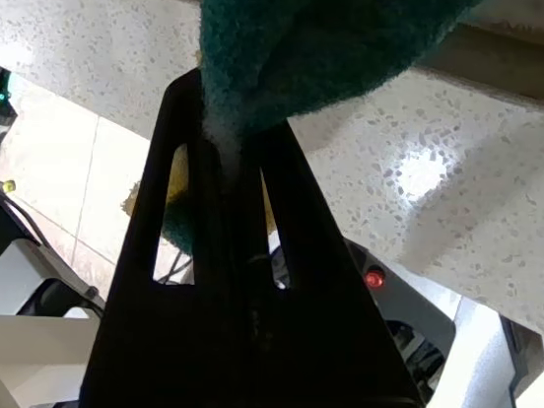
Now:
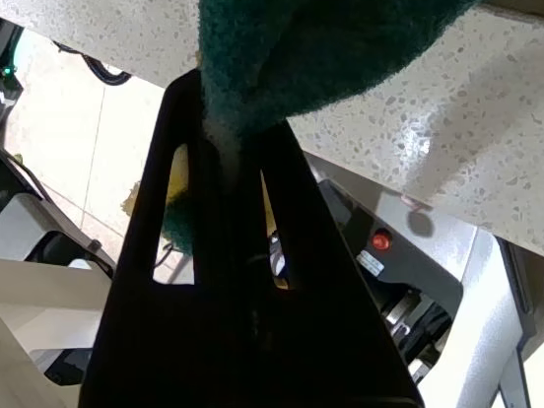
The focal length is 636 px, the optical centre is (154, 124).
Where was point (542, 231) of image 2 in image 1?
[536, 308]
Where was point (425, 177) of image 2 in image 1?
[421, 250]
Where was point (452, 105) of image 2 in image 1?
[449, 182]
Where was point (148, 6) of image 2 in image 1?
[149, 66]
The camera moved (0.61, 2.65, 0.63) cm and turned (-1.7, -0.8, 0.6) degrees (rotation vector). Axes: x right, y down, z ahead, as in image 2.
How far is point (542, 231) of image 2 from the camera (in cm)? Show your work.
Match in image 1: (536, 308)
Lens distortion: too large to triangulate
Estimated depth: about 28.3 cm
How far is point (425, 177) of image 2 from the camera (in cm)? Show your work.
Match in image 1: (421, 250)
Lens distortion: small
Without the rotation = (421, 250) rotated by (1.7, 0.8, -0.6) degrees = (431, 228)
Disparity in y = 228 - 177 = 51 px
Pixels from centre = 228 - 124 = 104 px
Depth = (focal length * move down - pixels from centre * move ahead) / disparity = (636 * 2.65 - 104 * 0.63) / 51 = (1685.4 - 65.52) / 51 = 1619.88 / 51 = 31.8 cm
